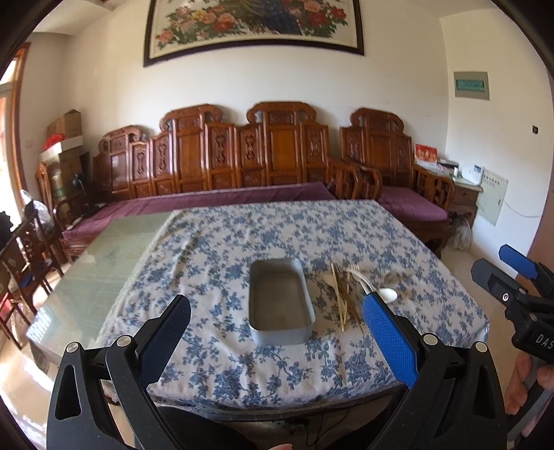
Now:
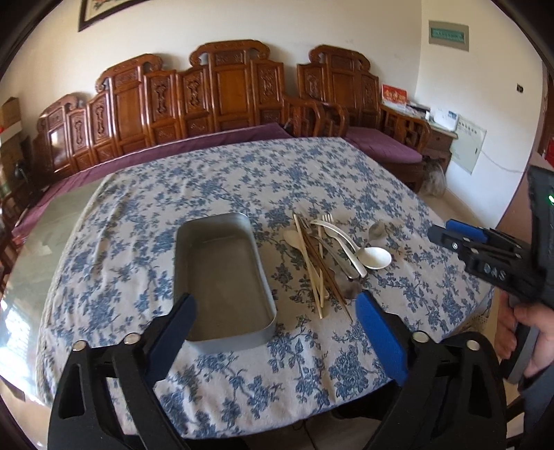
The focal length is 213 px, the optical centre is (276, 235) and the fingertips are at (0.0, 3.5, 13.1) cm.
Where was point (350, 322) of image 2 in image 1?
[362, 335]
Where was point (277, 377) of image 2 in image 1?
[309, 364]
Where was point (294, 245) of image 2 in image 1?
[329, 284]
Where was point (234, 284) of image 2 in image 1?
[286, 304]
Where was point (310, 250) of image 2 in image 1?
[340, 288]
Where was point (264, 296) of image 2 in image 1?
[306, 311]
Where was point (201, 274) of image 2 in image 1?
[263, 297]
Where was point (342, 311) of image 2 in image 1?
[358, 328]
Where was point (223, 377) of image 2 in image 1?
[273, 361]
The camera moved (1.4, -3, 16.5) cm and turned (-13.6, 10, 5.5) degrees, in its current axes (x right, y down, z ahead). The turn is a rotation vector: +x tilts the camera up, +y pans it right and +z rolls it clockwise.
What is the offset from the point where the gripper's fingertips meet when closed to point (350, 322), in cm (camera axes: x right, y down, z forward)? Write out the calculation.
Same point in image 1: (362, 335)
Lens distortion: too large to triangulate
Depth by eye ≈ 27.2 cm
Right of the camera ≈ 10.5 cm
Down from the camera ≈ 12.4 cm
From the fingertips = (right, down, depth) - fingertips = (10.5, 12.4, 27.2) - (0.0, 3.5, 13.1) = (10.5, 8.9, 14.1) cm
Between the fingers? no
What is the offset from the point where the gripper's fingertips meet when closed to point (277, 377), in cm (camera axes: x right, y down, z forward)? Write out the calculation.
Same point in image 1: (309, 364)
Lens distortion: large, but it has little effect on this depth
Corrected for the turn = (309, 364) rotated by (13.6, -10, -5.5) degrees = (279, 300)
Shift in y = 300 - 377 = -77 px
Pixels from centre = 300 - 235 = 65 px
Depth = (focal length * move down - pixels from centre * move ahead) / shift = (213 * (-3) - 65 * 16.5) / (-77) = (-639 - 1072.5) / (-77) = -1711.5 / (-77) = 22.2 cm
Right of the camera ≈ 0.1 cm
Down from the camera ≈ 17.5 cm
From the fingertips = (right, down, depth) - fingertips = (0.1, 17.5, 22.2) - (0.0, 3.5, 13.1) = (0.1, 14.0, 9.1) cm
Between the fingers? no
